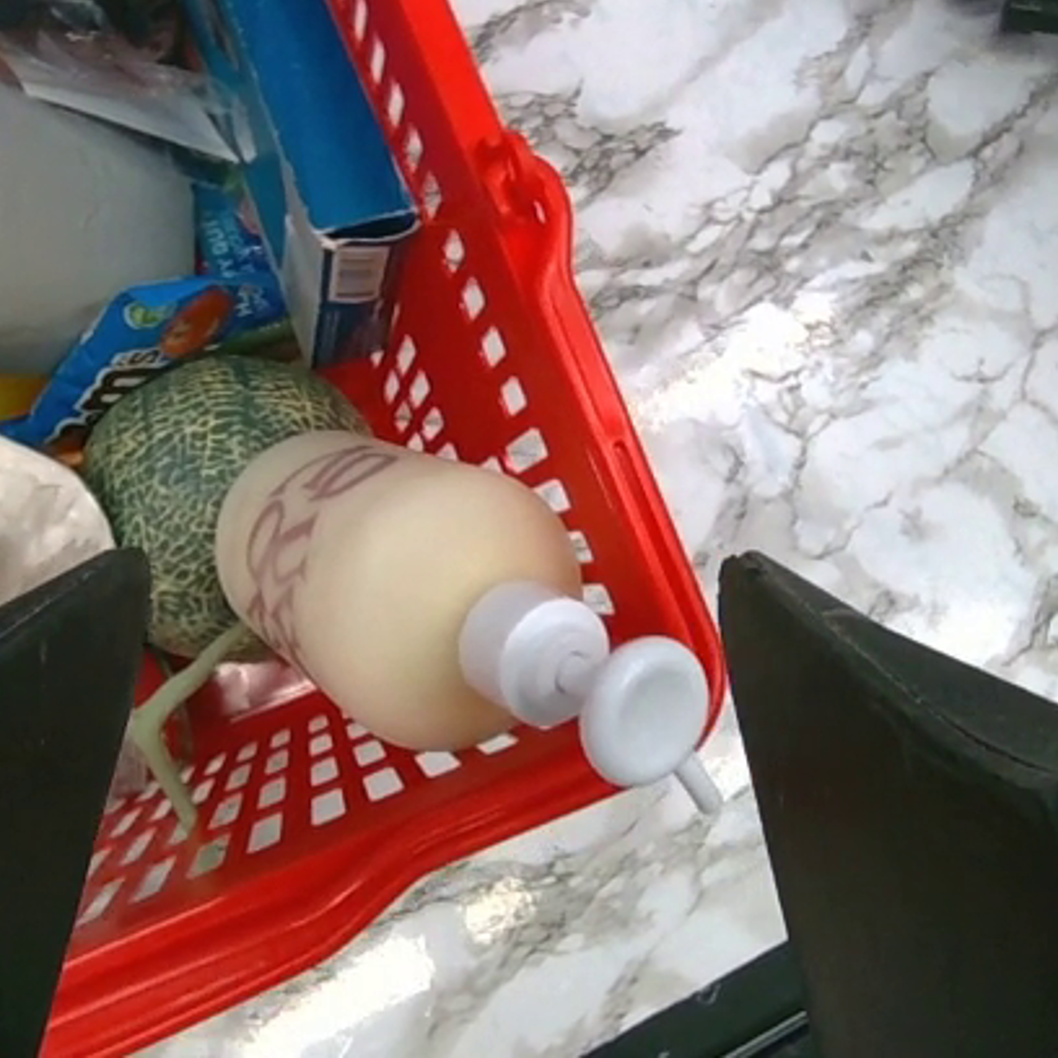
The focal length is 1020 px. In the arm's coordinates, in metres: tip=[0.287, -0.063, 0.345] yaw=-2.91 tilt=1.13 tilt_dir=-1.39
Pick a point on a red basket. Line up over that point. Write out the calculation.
Red basket: pixel (330, 818)
Spot straight below the gripper: (411, 626)
Offset right in the picture ≈ -0.020 m
Offset up in the picture ≈ -0.047 m
Picture right, in the arm's axes = (cos(yaw), sin(yaw)) = (cos(-2.91), sin(-2.91)) = (-0.973, -0.230)
Picture up, in the arm's axes = (-sin(yaw), cos(yaw)) = (0.230, -0.973)
Move = offset right × picture right + offset up × picture up = -0.020 × (-0.973, -0.230) + (-0.047) × (0.230, -0.973) = (0.009, 0.050) m
Target = tip + move = (0.287, -0.063) + (0.009, 0.050) = (0.296, -0.013) m
Distance to move = √(0.009² + 0.050²) = 0.051 m
Lined up before moving (within 0.02 m)? 0.051 ≥ 0.02, so no
